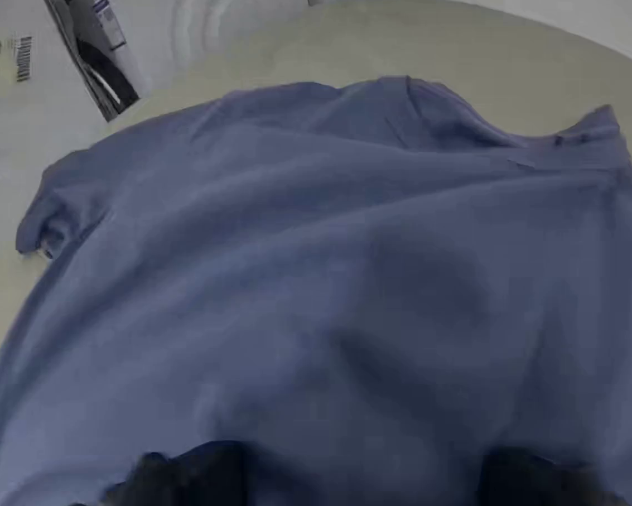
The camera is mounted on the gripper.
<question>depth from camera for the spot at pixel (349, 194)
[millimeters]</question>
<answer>Close to 142 mm.</answer>
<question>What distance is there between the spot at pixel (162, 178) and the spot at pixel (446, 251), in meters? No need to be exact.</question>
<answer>Looks like 0.17 m.</answer>
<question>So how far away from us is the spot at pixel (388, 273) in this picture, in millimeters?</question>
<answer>116 mm from the camera.</answer>
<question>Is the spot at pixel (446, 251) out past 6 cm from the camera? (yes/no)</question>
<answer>yes</answer>
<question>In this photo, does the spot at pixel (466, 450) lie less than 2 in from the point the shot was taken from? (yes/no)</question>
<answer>no</answer>
